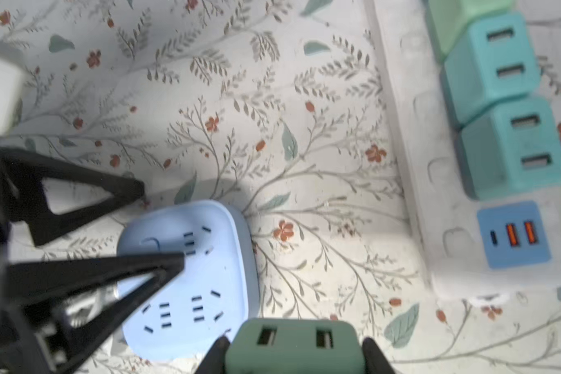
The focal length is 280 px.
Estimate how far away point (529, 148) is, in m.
0.13
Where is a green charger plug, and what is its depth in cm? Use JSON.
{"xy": [295, 363], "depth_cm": 7.6}
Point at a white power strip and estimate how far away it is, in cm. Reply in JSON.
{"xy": [442, 211], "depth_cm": 17.1}
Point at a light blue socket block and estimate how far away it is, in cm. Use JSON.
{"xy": [480, 56], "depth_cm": 13.5}
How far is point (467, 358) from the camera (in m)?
0.19
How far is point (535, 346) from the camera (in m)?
0.18
